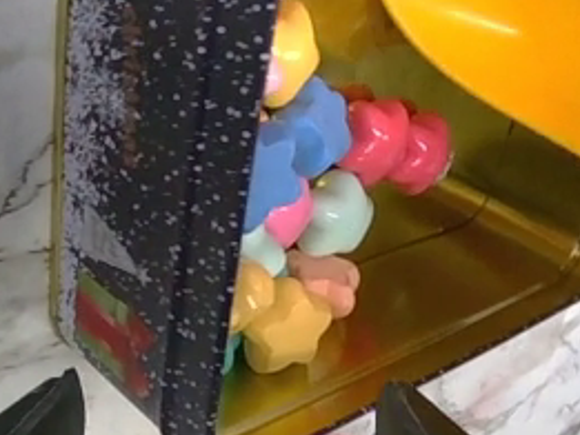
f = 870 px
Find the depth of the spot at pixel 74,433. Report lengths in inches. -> 5.4 in.
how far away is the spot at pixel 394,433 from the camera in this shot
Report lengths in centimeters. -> 12.5 cm.
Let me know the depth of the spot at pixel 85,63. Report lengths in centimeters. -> 16.2 cm.
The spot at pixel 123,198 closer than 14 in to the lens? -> Yes.
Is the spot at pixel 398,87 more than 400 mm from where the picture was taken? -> No.
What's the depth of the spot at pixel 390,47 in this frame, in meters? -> 0.232 m.
